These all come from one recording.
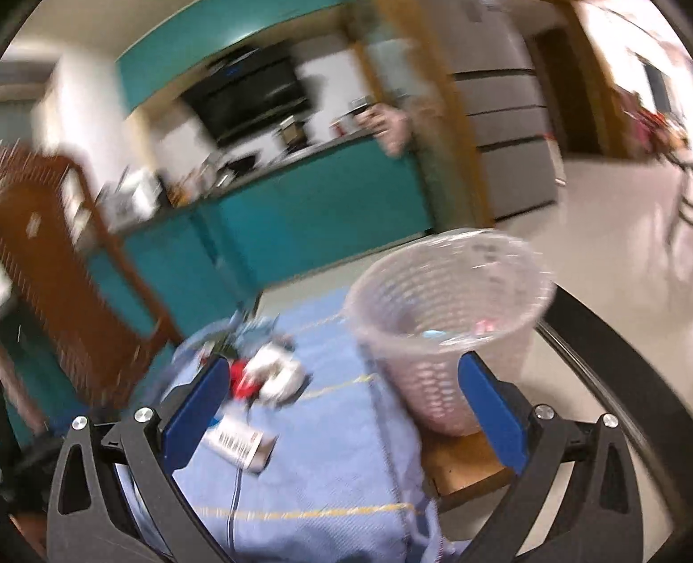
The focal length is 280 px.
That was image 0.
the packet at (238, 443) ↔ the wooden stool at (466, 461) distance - 1.1 feet
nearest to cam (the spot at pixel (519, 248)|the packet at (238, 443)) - the packet at (238, 443)
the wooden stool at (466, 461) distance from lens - 1.1 feet
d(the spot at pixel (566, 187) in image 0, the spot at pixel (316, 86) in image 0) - 7.3 feet
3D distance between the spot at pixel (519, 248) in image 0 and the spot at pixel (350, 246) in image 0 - 4.8 feet
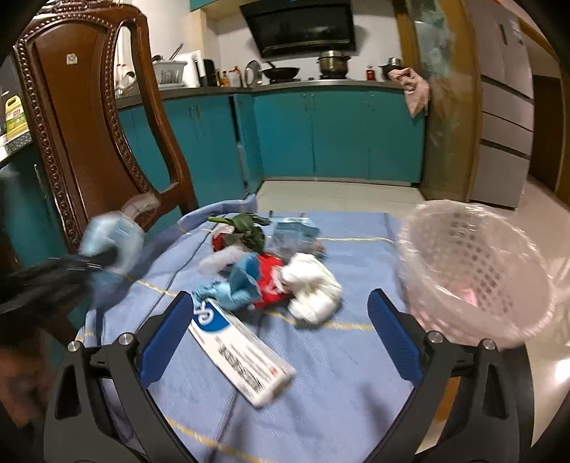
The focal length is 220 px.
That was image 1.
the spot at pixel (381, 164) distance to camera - 4.8 feet
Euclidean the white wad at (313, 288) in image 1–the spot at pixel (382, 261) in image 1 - 0.4 feet
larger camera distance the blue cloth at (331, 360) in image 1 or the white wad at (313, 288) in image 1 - the white wad
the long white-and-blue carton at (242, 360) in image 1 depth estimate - 0.5 feet
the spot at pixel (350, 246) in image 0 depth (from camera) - 5.9 feet
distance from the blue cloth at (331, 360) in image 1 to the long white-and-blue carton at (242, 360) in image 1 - 0.3 feet
